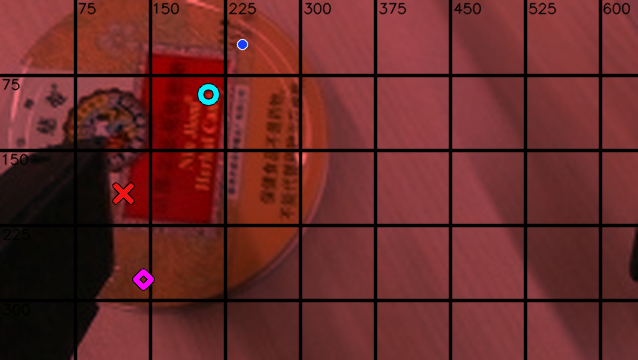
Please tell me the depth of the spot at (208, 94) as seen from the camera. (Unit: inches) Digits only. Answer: 5.1
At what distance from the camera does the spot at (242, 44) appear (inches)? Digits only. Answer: 5.2
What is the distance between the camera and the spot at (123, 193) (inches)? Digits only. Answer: 4.9
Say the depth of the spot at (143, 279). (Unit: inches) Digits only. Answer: 4.8
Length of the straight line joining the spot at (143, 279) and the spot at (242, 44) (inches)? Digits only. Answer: 2.1
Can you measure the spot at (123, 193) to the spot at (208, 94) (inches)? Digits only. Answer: 1.1
